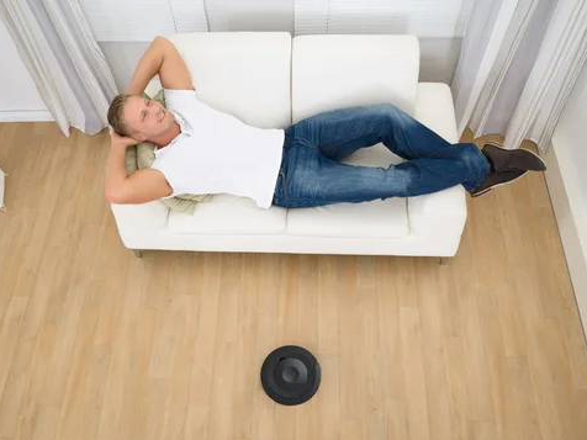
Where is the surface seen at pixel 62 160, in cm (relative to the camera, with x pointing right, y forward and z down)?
(-121, 287, -31)

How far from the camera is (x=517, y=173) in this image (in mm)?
2193

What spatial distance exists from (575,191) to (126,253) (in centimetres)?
204

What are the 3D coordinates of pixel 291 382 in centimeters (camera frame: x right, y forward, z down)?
(-1, 220, 65)

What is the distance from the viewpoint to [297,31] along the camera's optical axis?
2.56 m

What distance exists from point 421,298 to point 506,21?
118 centimetres

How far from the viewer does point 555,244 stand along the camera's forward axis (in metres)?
2.53

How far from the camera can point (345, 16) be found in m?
2.49

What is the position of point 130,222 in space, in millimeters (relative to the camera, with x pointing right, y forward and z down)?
(-662, 2228, 10)

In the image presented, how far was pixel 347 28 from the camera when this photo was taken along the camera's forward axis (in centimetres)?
254

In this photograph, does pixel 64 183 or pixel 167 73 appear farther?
pixel 64 183

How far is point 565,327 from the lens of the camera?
7.60ft

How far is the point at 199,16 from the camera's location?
2.51 metres

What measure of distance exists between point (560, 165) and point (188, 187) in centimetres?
170

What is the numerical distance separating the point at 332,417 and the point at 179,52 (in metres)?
1.58

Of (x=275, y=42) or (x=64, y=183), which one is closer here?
(x=275, y=42)

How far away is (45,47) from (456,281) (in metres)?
2.14

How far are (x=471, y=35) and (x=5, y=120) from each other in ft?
8.07

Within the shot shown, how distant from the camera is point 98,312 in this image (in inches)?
95.1

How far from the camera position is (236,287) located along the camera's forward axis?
8.06 ft
